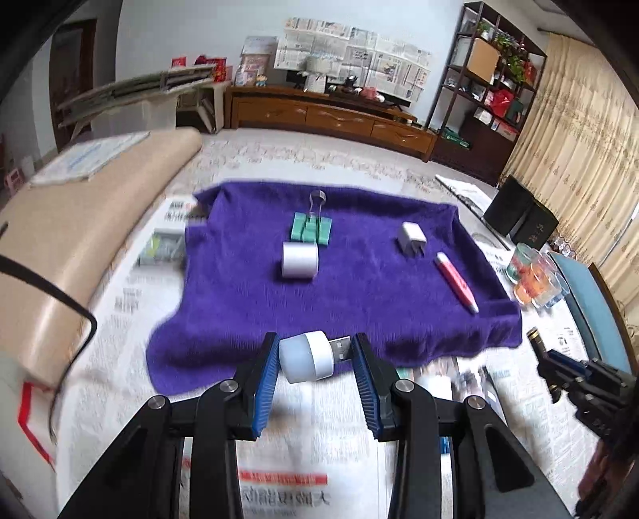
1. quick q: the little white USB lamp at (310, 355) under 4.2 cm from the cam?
no
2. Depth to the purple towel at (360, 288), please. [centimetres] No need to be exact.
24
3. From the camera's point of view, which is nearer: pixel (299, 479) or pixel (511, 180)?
pixel (299, 479)
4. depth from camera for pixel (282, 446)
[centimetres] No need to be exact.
14
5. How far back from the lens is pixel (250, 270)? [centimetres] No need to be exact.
23
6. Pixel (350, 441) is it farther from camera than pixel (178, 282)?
no
